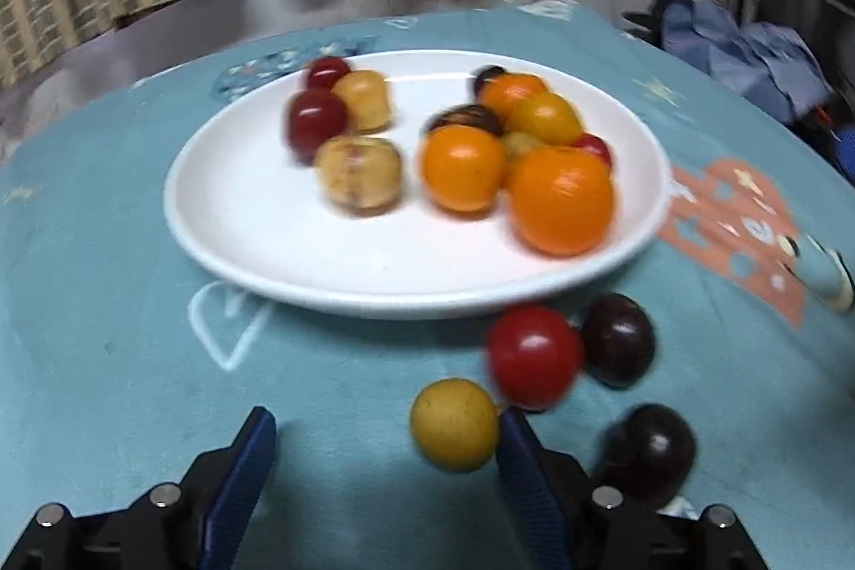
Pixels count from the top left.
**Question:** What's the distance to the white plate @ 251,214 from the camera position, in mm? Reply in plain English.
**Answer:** Seen from the camera, the white plate @ 251,214 lies at a depth of 201 millimetres.

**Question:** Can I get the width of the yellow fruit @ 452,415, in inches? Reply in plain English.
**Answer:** To fit around the yellow fruit @ 452,415, the fingers should spread 1.0 inches.

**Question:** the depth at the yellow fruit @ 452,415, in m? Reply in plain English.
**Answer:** Measured from the camera, the yellow fruit @ 452,415 is 0.111 metres away.

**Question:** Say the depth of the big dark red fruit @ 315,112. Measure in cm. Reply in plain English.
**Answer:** The big dark red fruit @ 315,112 sits 20.5 centimetres from the camera.

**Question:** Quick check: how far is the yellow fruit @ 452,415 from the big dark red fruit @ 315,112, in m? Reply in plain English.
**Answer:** The segment joining the yellow fruit @ 452,415 and the big dark red fruit @ 315,112 has a length of 0.171 metres.

